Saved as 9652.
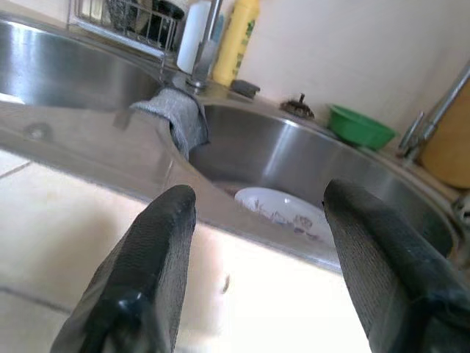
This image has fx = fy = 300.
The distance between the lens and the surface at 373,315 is 7 centimeters.
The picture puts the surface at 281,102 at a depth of 64 centimeters.
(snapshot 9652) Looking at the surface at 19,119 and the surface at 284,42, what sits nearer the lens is the surface at 19,119.
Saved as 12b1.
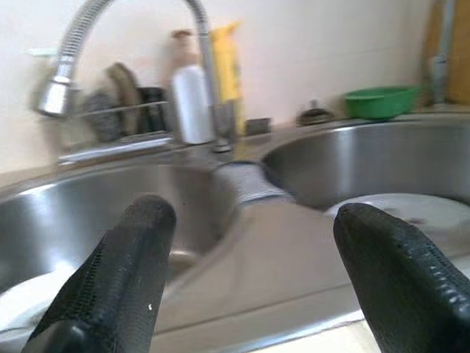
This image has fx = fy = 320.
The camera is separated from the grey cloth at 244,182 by 36 centimeters.
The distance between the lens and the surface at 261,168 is 43 centimeters.
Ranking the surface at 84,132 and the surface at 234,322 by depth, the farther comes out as the surface at 84,132.
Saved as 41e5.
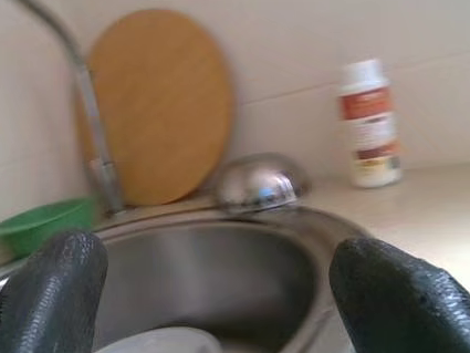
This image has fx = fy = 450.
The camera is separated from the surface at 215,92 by 64 centimeters.
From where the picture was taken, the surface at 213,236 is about 53 centimeters away.
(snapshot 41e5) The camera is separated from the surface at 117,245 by 55 centimeters.
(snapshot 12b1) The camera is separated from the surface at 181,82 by 53 centimeters.
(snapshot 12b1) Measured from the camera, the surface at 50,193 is 48 centimeters away.
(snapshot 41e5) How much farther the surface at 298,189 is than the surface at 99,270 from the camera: 45 centimeters.
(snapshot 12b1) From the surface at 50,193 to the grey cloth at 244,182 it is 31 centimeters.
